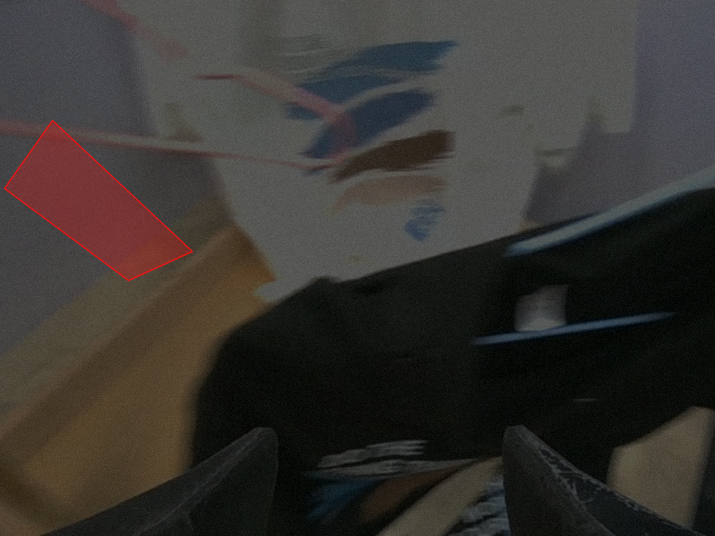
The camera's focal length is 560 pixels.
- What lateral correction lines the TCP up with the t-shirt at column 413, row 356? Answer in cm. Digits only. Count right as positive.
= +0.6
